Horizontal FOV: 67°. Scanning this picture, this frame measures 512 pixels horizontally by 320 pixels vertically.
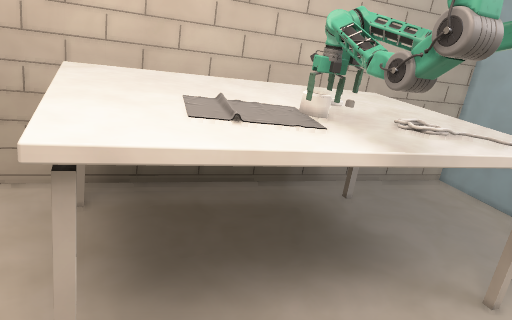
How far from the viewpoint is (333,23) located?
1235mm

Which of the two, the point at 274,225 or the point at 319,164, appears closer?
the point at 319,164

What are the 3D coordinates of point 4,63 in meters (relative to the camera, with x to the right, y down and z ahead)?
(-1.295, -0.497, 1.995)

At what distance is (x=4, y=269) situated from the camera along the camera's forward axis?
151.4 cm

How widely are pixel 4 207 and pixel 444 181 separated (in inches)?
129.81

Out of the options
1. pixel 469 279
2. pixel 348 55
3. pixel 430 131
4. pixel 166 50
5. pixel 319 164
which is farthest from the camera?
pixel 166 50

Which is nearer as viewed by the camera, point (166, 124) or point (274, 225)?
point (166, 124)

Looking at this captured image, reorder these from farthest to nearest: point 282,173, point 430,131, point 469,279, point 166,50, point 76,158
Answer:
1. point 282,173
2. point 166,50
3. point 469,279
4. point 430,131
5. point 76,158

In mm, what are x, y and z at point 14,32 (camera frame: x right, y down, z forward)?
(-1225, -647, 1965)

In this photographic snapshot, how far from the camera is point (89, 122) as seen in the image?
3.155 ft

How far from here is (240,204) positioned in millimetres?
2393

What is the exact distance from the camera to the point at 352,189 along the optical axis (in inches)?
107.56

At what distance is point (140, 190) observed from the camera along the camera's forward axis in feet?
7.78

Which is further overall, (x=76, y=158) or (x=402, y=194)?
(x=402, y=194)

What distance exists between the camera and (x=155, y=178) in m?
2.51

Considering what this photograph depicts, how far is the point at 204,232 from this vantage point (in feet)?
6.59

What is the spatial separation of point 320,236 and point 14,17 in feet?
6.40

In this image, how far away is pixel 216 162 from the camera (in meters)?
0.94

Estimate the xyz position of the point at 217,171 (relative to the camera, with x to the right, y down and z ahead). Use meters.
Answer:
(-0.264, 0.079, 2.655)

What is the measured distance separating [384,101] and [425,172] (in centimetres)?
143.9

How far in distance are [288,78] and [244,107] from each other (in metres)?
1.26

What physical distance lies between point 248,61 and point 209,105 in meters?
1.19

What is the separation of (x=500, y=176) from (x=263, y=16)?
2.17 metres
